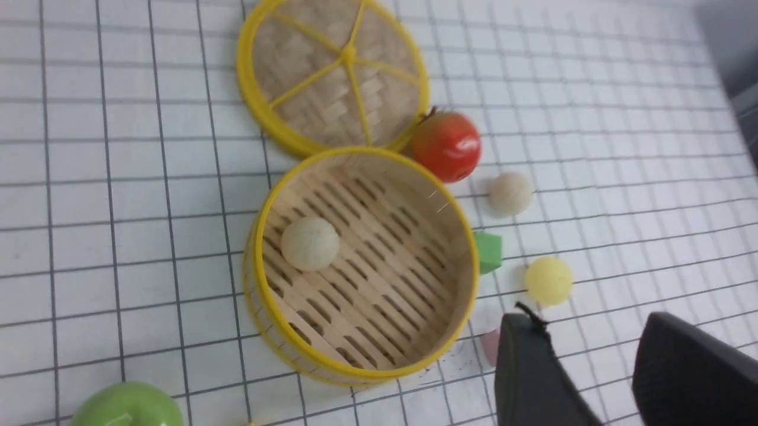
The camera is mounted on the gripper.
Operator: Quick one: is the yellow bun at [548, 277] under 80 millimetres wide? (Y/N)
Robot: Y.
